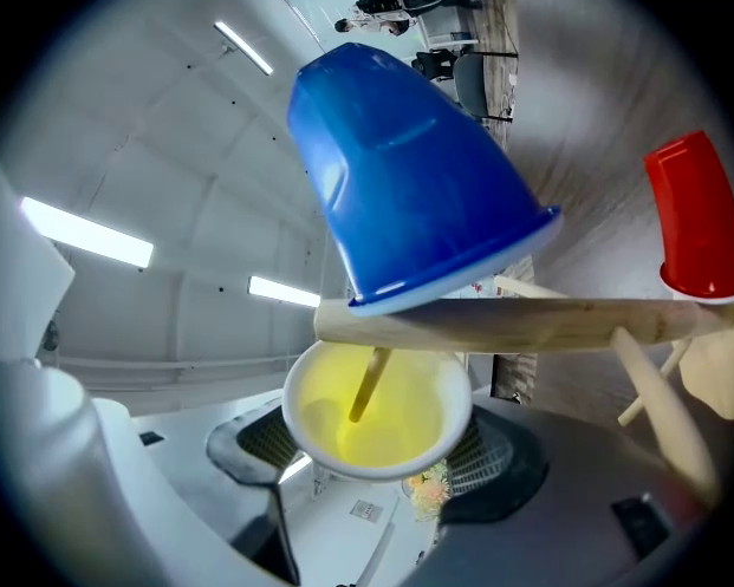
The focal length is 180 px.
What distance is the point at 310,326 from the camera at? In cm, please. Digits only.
337.8
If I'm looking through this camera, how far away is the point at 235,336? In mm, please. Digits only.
2067
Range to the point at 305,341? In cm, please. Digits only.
322.3
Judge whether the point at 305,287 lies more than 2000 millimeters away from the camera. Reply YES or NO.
YES
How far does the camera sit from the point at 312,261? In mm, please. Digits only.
3703
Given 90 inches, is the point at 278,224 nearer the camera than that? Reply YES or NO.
NO
